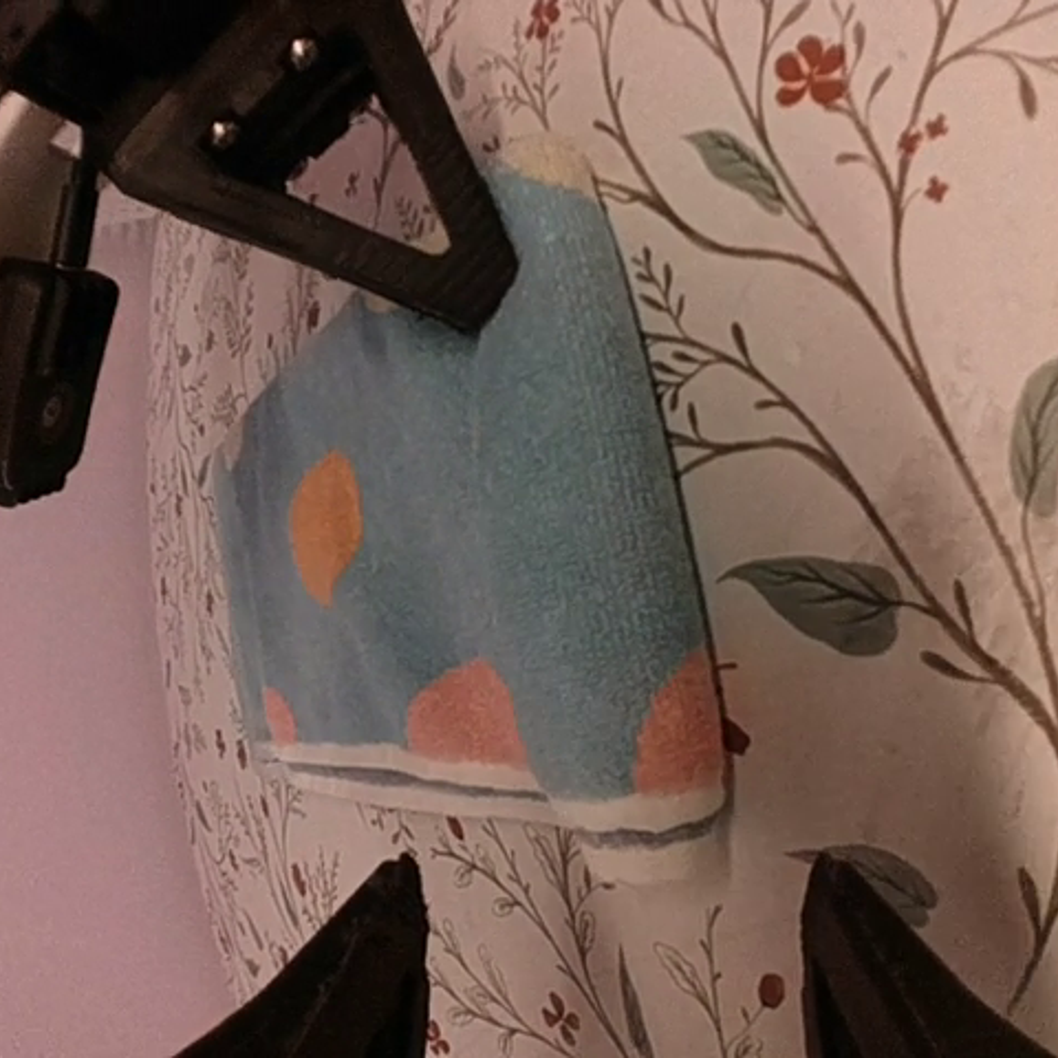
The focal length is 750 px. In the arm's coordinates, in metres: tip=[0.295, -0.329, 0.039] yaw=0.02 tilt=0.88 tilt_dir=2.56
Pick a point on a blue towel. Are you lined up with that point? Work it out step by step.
Blue towel: pixel (470, 627)
Spot straight below the gripper: (712, 851)
Gap right in the image: about -0.060 m
Gap up in the image: about 0.030 m
Image right, in the arm's axes = (cos(yaw), sin(yaw)) = (cos(0.02), sin(0.02)) = (1.000, 0.020)
Image up, in the arm's axes = (-sin(yaw), cos(yaw)) = (-0.020, 1.000)
Move = gap right * image right + gap up * image up = -0.060 * (1.000, 0.020) + 0.030 * (-0.020, 1.000) = (-0.061, 0.029) m
New position = tip + move = (0.295, -0.329) + (-0.061, 0.029) = (0.234, -0.300) m
Distance to move = sqrt((-0.061)^2 + 0.029^2) = 0.068 m
Lined up (within 0.02 m)? 0.068 >= 0.02, so no
